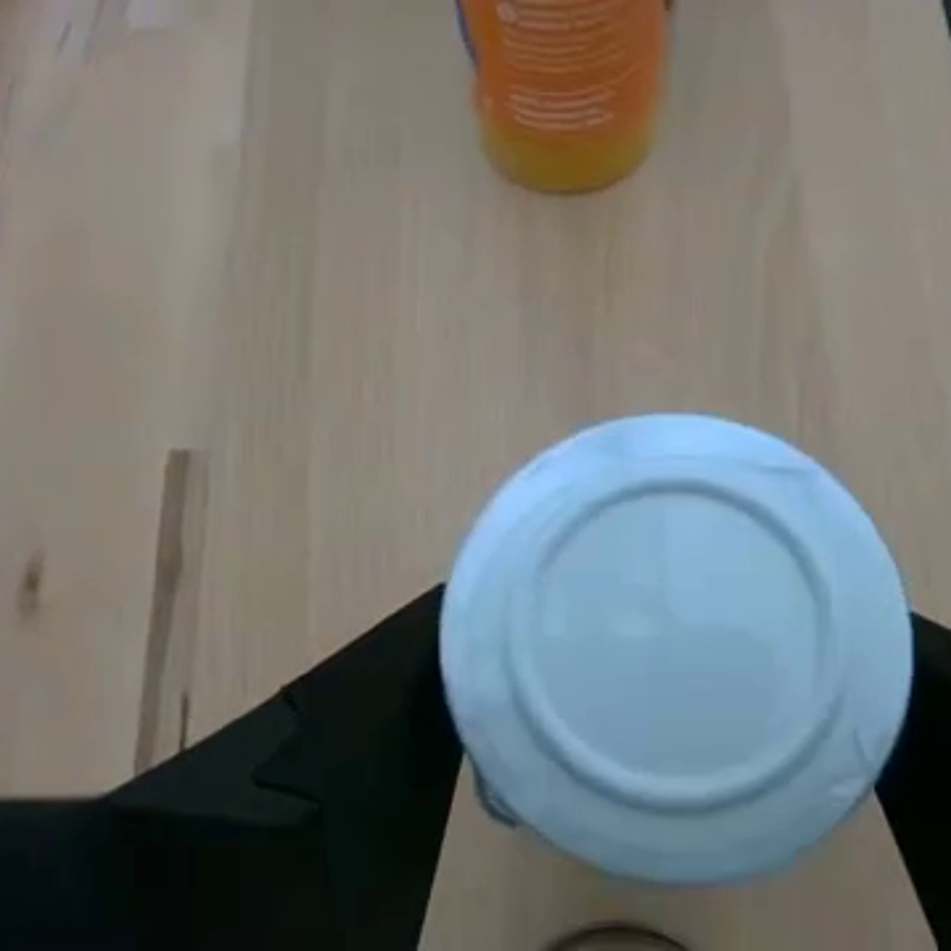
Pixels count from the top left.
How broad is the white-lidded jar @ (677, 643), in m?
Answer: 0.045 metres
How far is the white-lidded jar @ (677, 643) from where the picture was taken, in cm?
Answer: 8.0 centimetres
